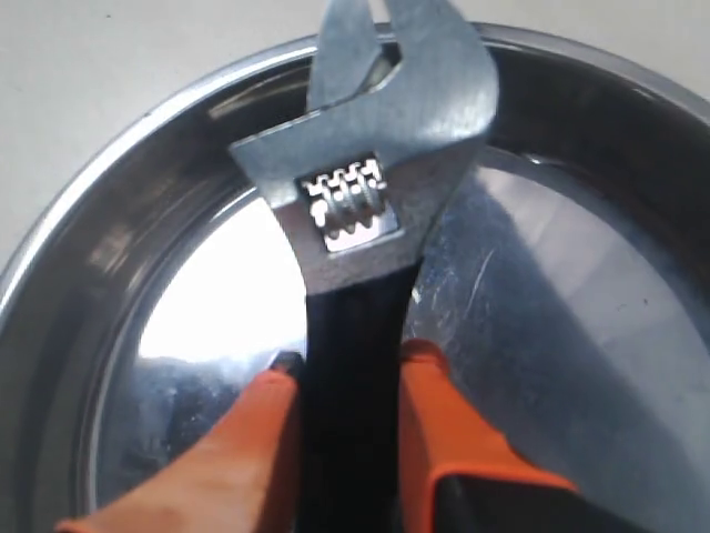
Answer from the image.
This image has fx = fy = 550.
If you measured from the camera, how much farther would the spot at (90, 340) be than the spot at (393, 134)? Answer: 6.9 centimetres
Range to the spot at (570, 117)? Answer: 16.6 centimetres
Who's closer to the camera, the spot at (355, 382) or the spot at (465, 199)? Answer: the spot at (355, 382)
